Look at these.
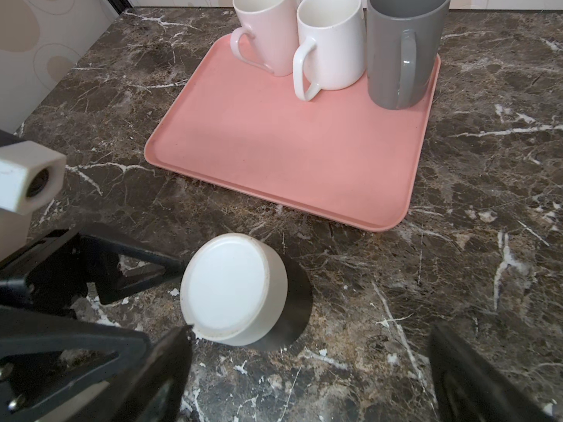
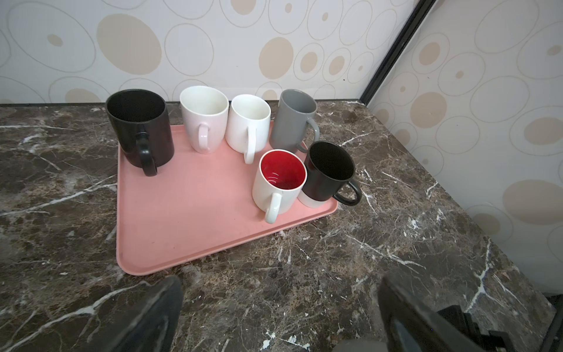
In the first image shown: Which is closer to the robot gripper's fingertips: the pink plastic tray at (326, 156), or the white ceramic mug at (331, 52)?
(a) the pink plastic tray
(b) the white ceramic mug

a

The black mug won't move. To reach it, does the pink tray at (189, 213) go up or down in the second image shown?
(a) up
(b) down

a

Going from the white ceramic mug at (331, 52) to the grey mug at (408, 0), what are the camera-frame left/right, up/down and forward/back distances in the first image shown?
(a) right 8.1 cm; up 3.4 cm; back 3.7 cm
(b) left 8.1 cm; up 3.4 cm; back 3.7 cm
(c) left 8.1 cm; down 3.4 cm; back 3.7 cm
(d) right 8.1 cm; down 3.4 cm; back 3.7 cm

a

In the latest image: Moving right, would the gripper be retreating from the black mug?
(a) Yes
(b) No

a

